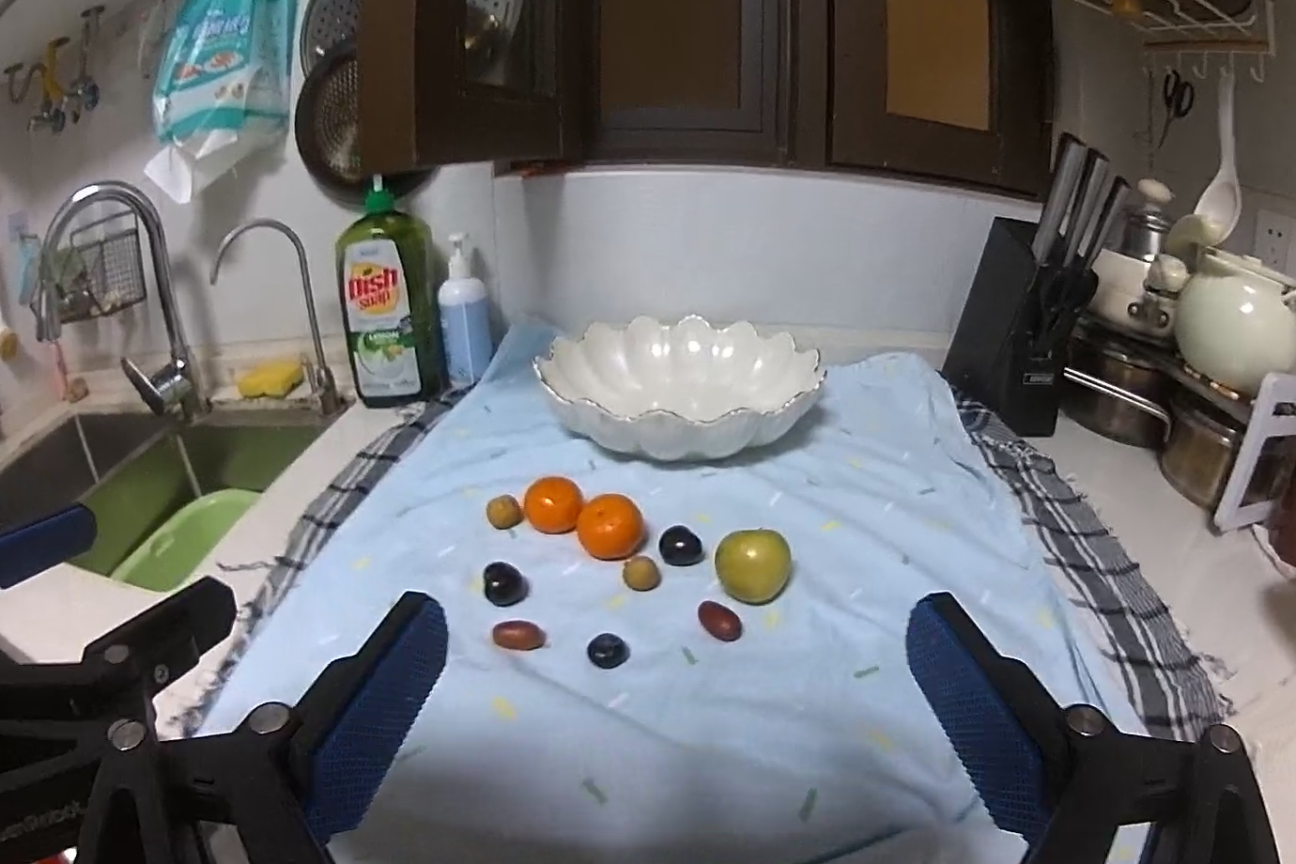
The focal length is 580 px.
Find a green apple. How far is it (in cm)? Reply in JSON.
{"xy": [754, 560], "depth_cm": 34.0}
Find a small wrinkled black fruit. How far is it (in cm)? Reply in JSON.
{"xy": [504, 585], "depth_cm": 34.3}
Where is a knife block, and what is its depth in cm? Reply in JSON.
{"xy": [995, 361], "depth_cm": 57.6}
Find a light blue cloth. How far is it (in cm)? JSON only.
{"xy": [770, 772], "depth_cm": 23.5}
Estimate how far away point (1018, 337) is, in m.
0.538
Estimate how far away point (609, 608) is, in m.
0.349
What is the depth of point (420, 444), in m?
0.527
